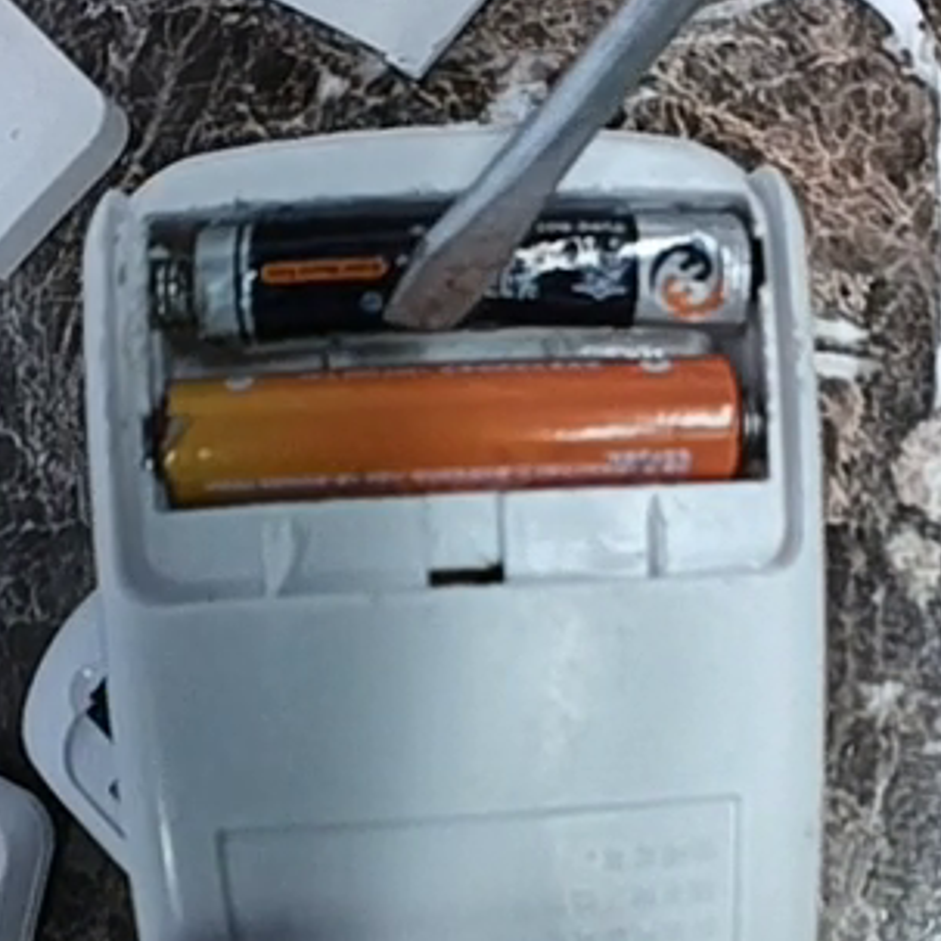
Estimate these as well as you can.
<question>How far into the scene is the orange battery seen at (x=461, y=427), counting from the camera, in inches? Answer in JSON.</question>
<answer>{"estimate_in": 2.8}</answer>
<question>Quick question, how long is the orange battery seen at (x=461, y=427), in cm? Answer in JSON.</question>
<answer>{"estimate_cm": 4.1}</answer>
